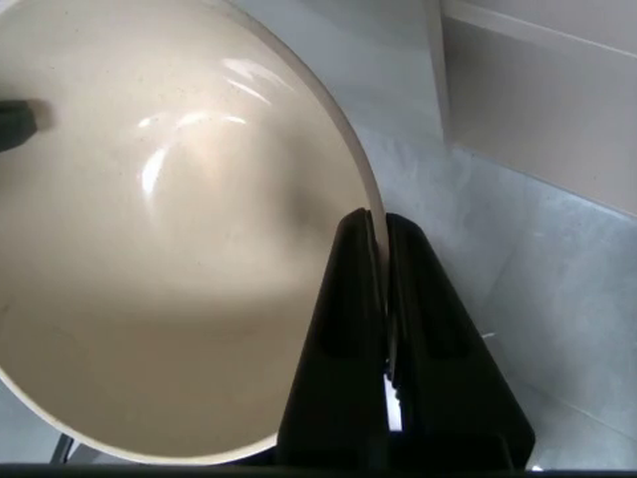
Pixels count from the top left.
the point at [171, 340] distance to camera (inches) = 7.2
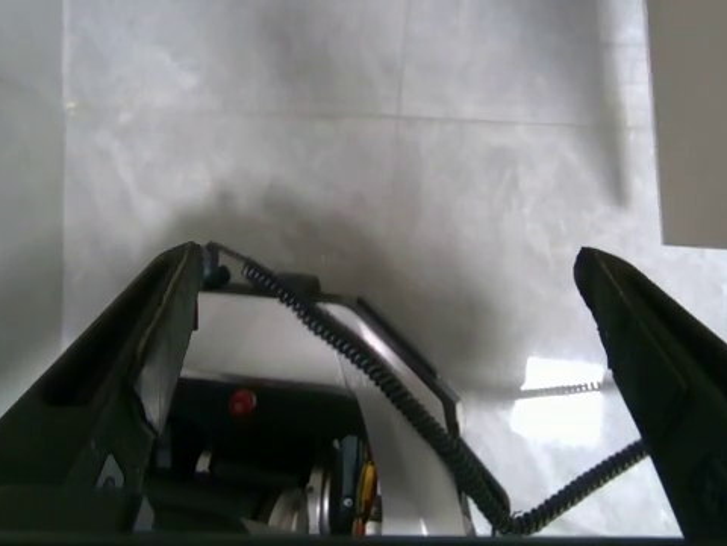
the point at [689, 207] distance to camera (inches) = 19.8
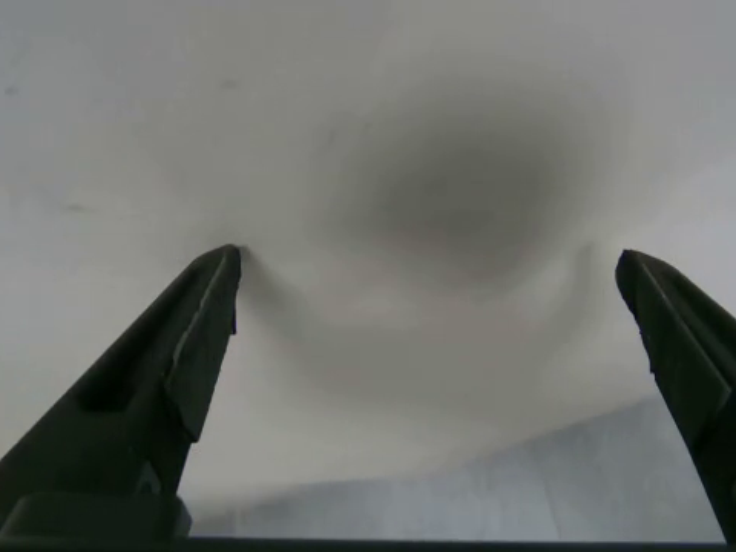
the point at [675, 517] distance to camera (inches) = 20.1
